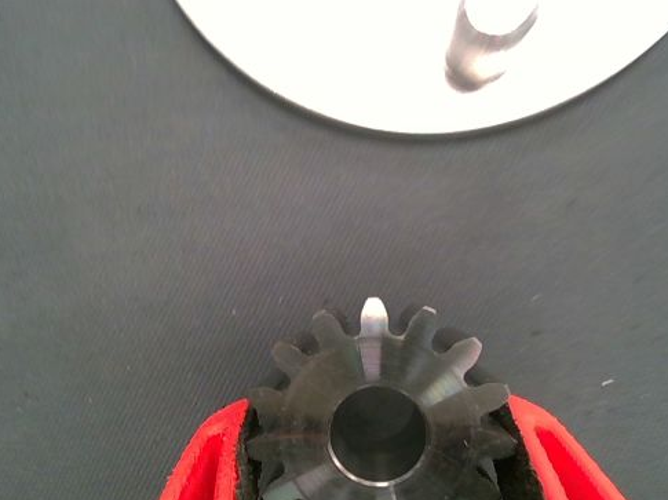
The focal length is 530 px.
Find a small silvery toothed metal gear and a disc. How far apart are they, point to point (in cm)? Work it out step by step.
Small silvery toothed metal gear: pixel (365, 463), depth: about 8.4 cm
Disc: pixel (353, 36), depth: about 11.5 cm
Gap across the image: about 8.2 cm
Depth gap = 11.5 - 8.4 = 3.1 cm
Distance = sqrt(gap across the image^2 + depth gap^2) = sqrt(8.2^2 + 3.1^2) = 8.8 cm
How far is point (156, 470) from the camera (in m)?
0.129
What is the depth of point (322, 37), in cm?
11.5
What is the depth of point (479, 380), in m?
0.122
